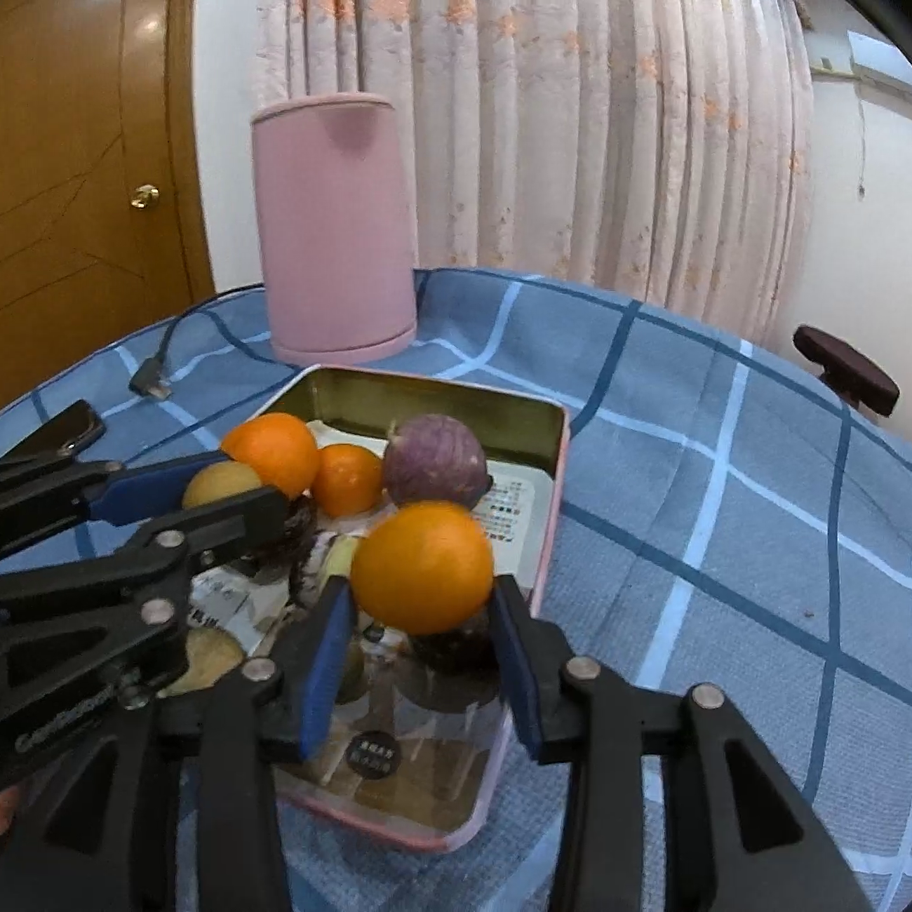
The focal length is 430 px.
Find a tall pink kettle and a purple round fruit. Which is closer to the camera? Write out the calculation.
Tall pink kettle: at (330, 182), depth ≈ 25.4 cm
Purple round fruit: at (431, 460), depth ≈ 17.7 cm
Depths: 17.7 < 25.4
Closer: purple round fruit
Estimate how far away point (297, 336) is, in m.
0.337
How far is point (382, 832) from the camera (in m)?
0.073
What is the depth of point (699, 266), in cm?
122.0
